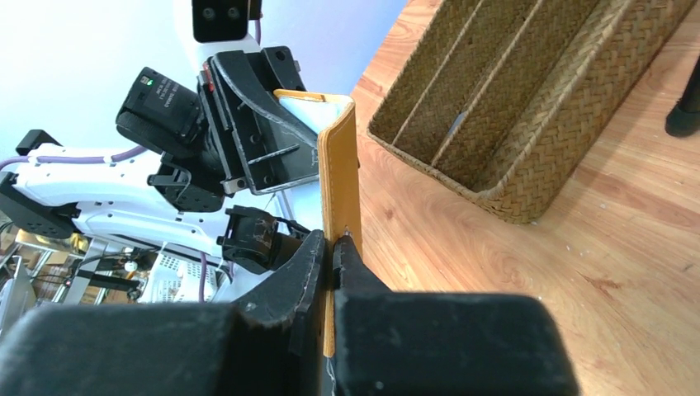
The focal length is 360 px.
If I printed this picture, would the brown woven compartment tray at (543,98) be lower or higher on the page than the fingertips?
higher
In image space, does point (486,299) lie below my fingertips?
yes
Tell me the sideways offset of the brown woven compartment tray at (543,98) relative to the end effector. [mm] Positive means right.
+198
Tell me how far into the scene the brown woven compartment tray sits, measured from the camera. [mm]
344
